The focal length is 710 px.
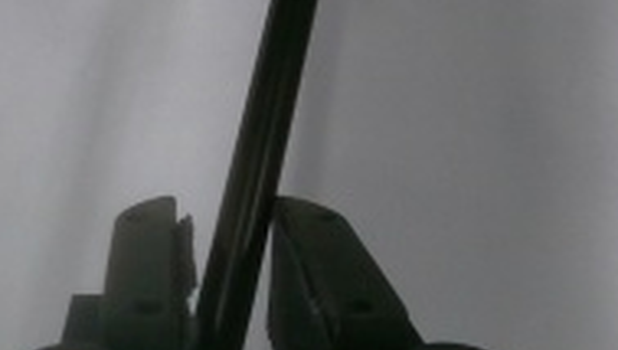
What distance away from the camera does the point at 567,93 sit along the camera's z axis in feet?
0.613

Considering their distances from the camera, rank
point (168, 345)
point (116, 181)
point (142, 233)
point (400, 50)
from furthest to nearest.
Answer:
point (400, 50) > point (116, 181) > point (142, 233) > point (168, 345)

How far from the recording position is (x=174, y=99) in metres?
0.167

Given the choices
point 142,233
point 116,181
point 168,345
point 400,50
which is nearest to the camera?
point 168,345

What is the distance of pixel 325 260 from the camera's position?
0.090 metres

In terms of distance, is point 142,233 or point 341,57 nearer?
point 142,233

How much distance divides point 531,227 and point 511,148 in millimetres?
19

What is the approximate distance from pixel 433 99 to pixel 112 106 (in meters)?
0.076

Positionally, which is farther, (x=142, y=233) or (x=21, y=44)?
(x=21, y=44)

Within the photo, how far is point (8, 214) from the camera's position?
15.1 cm

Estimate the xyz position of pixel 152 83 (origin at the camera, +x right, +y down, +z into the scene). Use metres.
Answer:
(-0.037, -0.022, 0.167)

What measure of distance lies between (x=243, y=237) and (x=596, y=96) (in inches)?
4.81

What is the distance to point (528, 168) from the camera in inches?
7.06

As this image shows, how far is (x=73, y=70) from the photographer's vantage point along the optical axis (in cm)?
16.4

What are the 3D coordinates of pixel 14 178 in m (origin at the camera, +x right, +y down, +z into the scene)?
(-0.067, 0.000, 0.153)

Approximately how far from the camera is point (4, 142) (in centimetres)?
15.5

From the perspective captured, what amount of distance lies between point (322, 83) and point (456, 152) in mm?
35

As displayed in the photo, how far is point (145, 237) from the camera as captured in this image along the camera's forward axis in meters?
0.094

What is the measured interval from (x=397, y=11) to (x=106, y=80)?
0.241ft

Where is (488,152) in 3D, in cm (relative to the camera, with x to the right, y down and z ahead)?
(4.1, -0.5, 17.9)

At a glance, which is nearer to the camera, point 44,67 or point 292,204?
point 292,204

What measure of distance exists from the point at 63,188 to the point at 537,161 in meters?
0.111

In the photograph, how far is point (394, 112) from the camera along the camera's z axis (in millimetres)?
177
